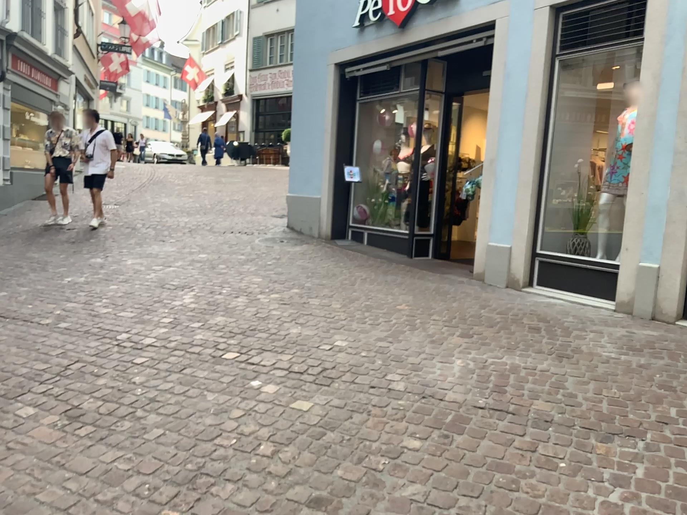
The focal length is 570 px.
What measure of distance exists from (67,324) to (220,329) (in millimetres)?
1200

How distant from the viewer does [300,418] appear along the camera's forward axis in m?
2.79

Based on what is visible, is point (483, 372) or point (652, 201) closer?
point (483, 372)

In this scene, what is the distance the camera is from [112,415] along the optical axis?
2.89 metres

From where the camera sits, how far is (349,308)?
15.2 ft

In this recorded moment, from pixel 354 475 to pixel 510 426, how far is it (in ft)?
2.66

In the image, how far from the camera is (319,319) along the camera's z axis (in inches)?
171

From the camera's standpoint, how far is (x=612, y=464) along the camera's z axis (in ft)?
7.64

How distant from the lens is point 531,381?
314 cm

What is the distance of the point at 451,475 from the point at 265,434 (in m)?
0.86

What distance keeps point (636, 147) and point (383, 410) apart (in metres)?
3.11

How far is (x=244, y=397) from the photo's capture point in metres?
3.04

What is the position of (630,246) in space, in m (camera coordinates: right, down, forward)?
(2.30, -0.09, 4.51)

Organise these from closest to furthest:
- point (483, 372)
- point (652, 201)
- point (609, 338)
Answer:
point (483, 372)
point (609, 338)
point (652, 201)

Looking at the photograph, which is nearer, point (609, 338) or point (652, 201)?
point (609, 338)

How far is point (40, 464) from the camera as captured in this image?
2498 mm

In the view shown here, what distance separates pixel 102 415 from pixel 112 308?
1.92 meters

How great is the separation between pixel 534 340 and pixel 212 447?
226 cm

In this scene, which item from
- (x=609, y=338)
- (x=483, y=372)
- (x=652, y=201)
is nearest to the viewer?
(x=483, y=372)

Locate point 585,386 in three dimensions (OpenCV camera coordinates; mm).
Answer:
(1316, 685, 3055)

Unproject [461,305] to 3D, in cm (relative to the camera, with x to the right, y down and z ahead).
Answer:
(102, 39, 471)

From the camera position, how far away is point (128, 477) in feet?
7.76
